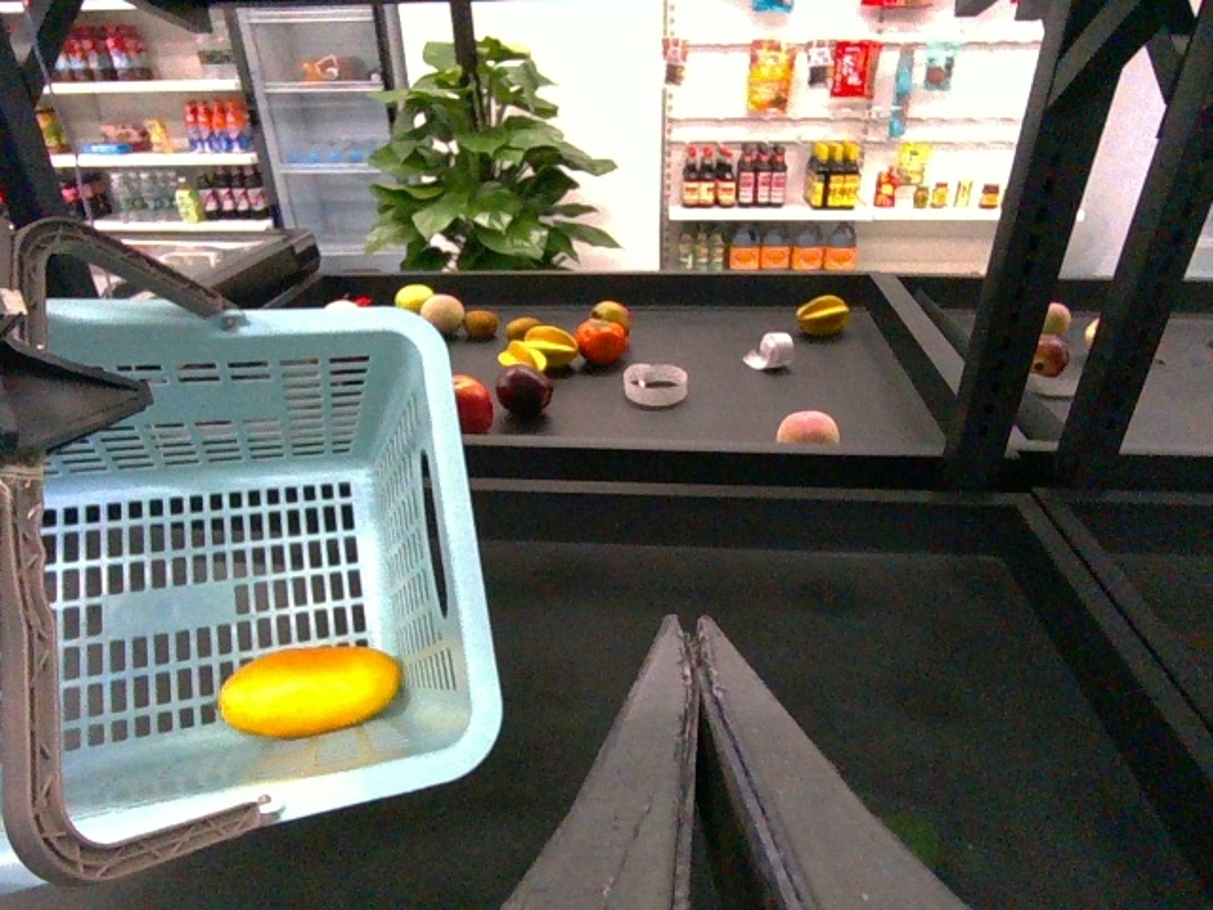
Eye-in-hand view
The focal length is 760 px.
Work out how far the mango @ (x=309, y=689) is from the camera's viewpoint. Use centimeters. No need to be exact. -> Around 52 centimeters
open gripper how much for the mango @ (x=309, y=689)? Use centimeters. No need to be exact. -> Around 6 centimeters
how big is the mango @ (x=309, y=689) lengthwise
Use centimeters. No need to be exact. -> Around 13 centimeters
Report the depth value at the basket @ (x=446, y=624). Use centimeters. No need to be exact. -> Around 46 centimeters
